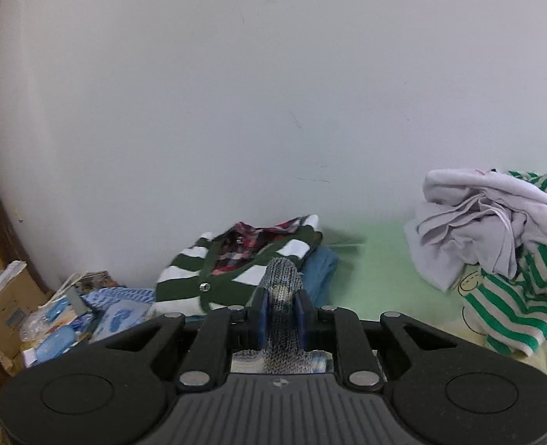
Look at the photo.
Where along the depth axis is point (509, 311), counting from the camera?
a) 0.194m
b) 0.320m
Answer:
a)
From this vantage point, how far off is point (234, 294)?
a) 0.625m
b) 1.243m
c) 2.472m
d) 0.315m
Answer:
d)
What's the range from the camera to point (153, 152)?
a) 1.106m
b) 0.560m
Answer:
b)
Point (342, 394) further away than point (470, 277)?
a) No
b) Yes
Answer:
a)
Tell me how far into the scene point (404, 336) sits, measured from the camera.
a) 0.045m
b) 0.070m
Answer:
b)
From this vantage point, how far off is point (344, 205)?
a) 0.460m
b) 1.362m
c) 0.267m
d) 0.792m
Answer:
a)
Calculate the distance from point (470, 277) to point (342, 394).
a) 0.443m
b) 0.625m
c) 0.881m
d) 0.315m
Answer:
d)
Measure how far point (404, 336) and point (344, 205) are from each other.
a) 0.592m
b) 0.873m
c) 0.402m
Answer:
c)
